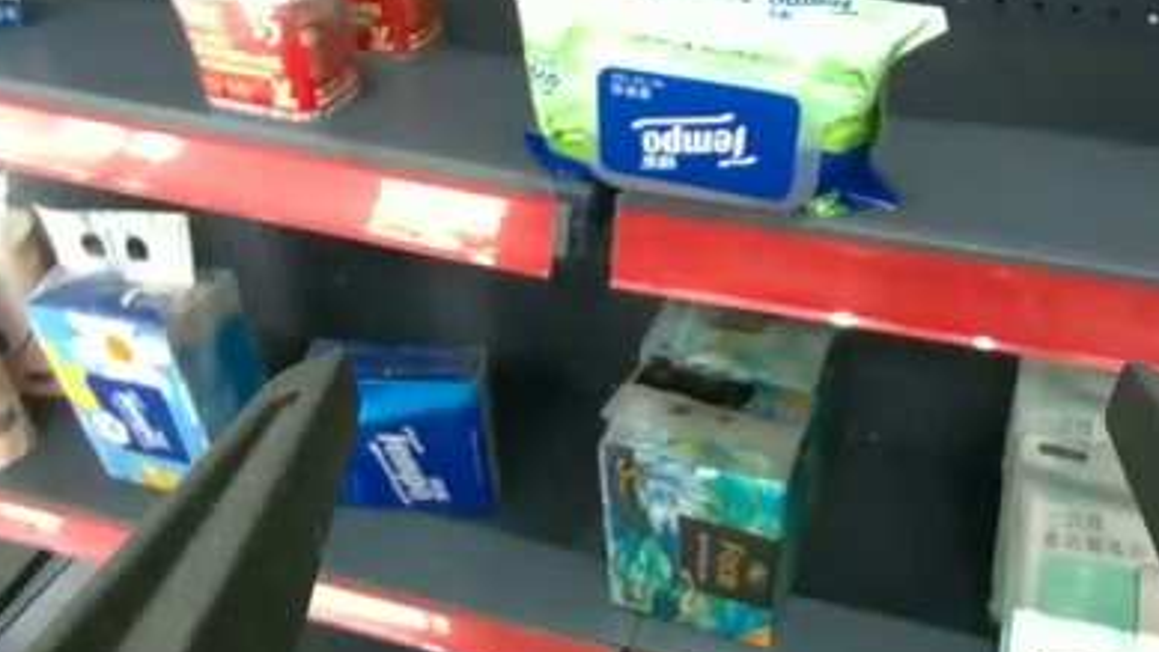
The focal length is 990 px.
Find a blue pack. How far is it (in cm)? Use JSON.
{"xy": [424, 433], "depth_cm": 79.7}
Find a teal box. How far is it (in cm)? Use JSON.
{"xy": [153, 355], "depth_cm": 75.9}
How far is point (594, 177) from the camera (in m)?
0.50
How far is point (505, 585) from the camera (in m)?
0.81
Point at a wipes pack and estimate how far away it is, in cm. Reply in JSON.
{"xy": [704, 75], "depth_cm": 43.6}
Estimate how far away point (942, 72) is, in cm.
60.9
